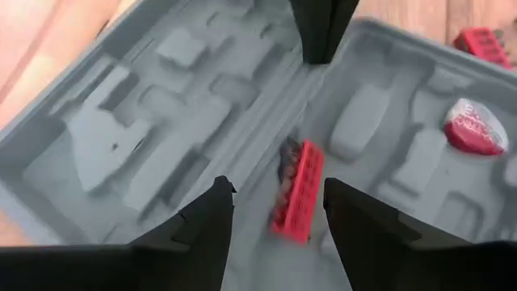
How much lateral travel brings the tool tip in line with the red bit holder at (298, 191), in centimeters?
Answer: right 1.0 cm
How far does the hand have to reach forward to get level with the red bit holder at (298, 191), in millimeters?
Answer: 21 mm
